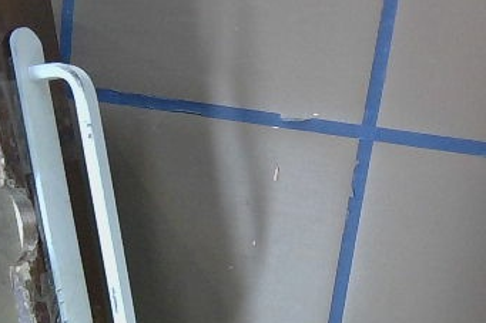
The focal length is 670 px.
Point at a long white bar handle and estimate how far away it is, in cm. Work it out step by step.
Pixel: (33, 73)
Edges: (40, 213), (114, 200)
Apparent size = sqrt((114 - 40)^2 + (213 - 200)^2) = 75 px
Physical size ≈ 3.9 cm
Depth = focal length * physical size / apparent size = 670 * 3.9 / 75 = 34.8 cm
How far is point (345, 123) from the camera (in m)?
0.462
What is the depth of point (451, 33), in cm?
43.5
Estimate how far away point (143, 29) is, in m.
0.489
